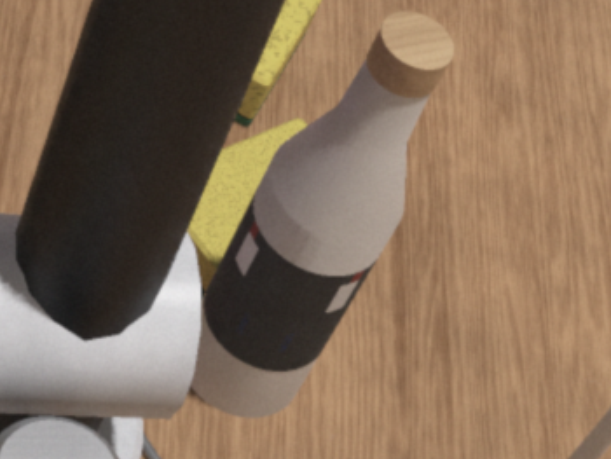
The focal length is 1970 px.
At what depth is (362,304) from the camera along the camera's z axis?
3.216 ft

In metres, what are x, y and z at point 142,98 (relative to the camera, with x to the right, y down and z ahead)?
(-0.054, -0.043, 0.652)

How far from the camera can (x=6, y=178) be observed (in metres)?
0.954

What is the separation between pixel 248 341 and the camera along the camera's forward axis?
87.3cm

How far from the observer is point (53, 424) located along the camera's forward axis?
28.34 inches

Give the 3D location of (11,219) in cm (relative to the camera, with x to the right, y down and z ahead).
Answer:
(-11.4, -0.4, 76.1)

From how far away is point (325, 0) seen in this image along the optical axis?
1.105 meters

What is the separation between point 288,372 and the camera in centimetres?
89.1

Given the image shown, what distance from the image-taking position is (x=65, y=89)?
688mm

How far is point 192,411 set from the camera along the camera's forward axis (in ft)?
2.981

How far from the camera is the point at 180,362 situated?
76.2 cm

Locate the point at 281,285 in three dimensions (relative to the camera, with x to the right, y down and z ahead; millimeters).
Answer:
(-10, 24, 840)
